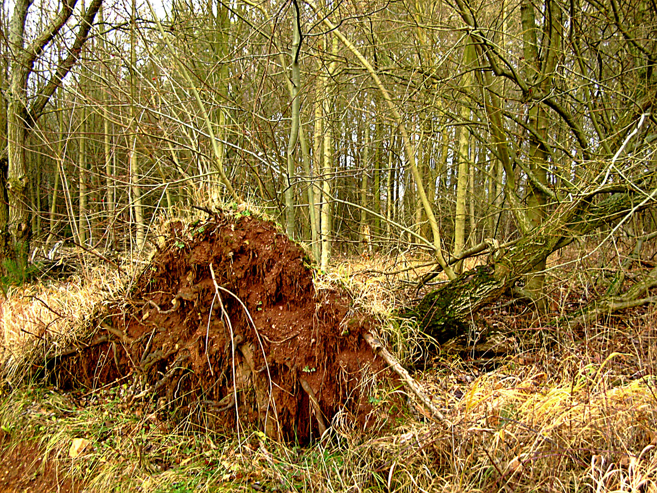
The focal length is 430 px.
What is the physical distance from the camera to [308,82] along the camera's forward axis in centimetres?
557

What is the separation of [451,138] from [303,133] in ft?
14.3

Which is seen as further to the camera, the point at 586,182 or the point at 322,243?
the point at 322,243

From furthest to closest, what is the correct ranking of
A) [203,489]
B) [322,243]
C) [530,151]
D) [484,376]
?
[322,243] > [530,151] > [484,376] > [203,489]

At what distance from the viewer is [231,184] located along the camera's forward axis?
16.9 ft

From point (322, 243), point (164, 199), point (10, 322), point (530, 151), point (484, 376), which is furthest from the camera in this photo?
point (164, 199)

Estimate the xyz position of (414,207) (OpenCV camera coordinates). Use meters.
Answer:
(2.18, -0.99, 10.96)

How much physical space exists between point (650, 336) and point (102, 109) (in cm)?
611

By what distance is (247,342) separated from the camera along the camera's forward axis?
3801 millimetres

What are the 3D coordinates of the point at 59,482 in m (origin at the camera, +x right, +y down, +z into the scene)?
(-2.05, 1.80, 3.29)

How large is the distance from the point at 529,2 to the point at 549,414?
16.6 ft

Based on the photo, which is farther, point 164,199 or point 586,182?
point 164,199

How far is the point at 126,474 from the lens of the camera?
10.5 feet

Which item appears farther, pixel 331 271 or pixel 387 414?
pixel 331 271

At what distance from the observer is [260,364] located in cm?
368

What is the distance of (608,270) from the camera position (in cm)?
475

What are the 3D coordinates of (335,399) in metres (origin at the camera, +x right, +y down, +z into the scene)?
(0.06, 1.29, 3.63)

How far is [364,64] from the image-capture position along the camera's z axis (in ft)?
16.9

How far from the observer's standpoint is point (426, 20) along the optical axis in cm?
630

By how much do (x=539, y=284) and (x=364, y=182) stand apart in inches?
373

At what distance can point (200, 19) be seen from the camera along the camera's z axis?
6473mm

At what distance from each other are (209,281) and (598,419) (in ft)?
10.7

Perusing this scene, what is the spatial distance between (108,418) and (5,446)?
0.90 m
